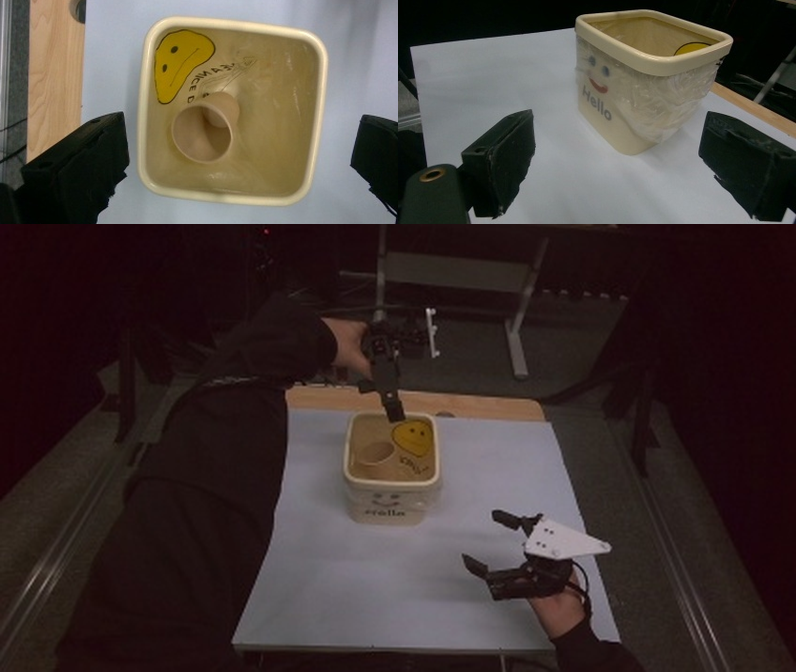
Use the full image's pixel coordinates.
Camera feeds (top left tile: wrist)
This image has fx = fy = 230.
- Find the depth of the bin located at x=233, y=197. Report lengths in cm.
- 20.0 cm.
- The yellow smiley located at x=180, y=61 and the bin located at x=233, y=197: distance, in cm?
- 14.4 cm.
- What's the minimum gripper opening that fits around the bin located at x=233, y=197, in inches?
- 6.2 in.
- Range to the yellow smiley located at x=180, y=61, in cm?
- 23.8 cm.
